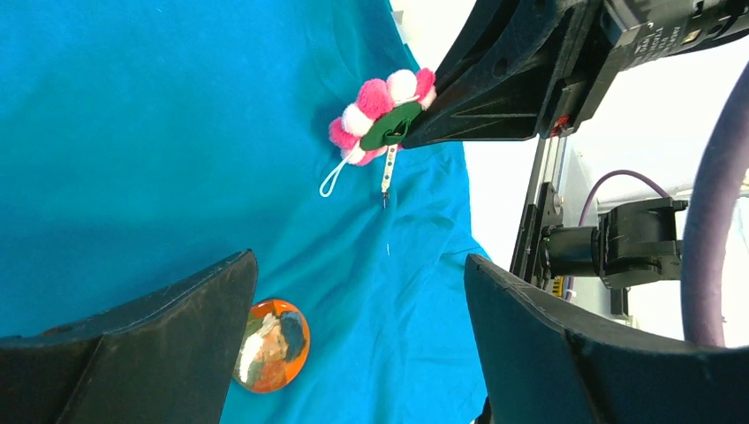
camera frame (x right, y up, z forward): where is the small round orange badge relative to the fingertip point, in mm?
[-42, -47, 34]

